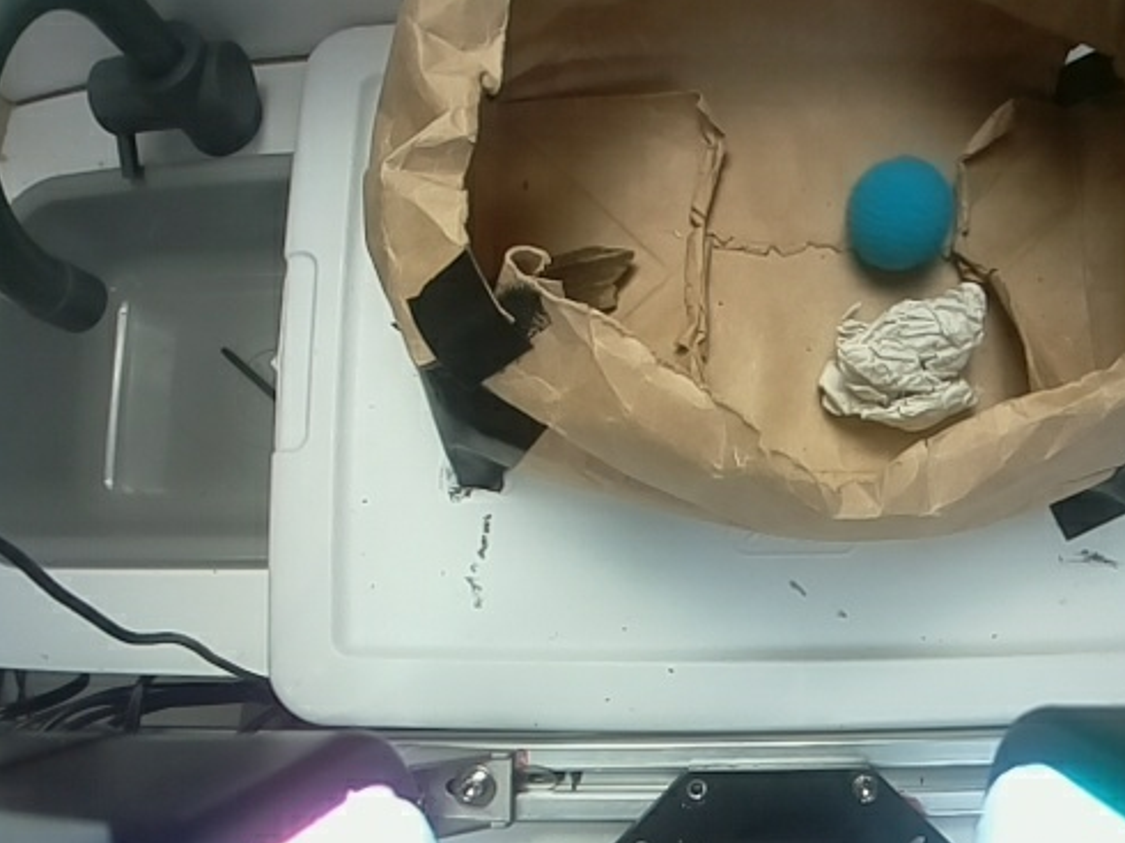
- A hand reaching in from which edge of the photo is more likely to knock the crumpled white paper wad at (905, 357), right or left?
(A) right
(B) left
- (A) right
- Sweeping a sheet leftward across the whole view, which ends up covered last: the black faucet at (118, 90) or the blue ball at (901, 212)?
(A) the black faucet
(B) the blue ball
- (A) the black faucet
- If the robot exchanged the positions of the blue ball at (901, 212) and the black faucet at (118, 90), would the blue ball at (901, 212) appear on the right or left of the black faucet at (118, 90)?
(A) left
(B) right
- (A) left
